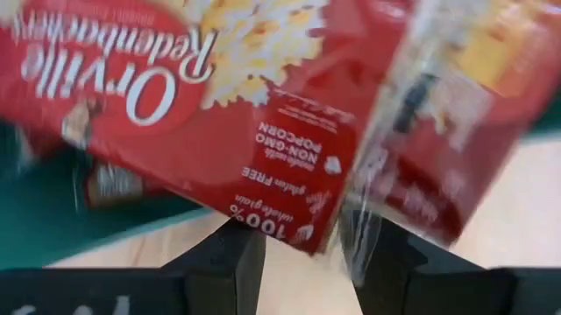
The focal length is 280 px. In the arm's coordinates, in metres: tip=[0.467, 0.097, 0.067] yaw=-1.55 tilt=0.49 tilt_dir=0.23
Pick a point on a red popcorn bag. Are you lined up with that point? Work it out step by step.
Red popcorn bag: at (213, 92)
Spot straight below the gripper: (307, 206)
Gap right in the image ≈ -0.024 m
Gap up in the image ≈ 0.034 m
Image right, in the arm's axes = (cos(yaw), sin(yaw)) = (cos(-1.55), sin(-1.55)) = (0.021, -1.000)
Image up, in the arm's axes = (-sin(yaw), cos(yaw)) = (1.000, 0.021)
Move = gap right × image right + gap up × image up = -0.024 × (0.021, -1.000) + 0.034 × (1.000, 0.021) = (0.033, 0.025) m
Goal = tip + move = (0.467, 0.097) + (0.033, 0.025) = (0.500, 0.122) m
Length of the move = √(0.033² + 0.025²) = 0.041 m
Lined up (within 0.02 m)? 0.041 ≥ 0.02, so no
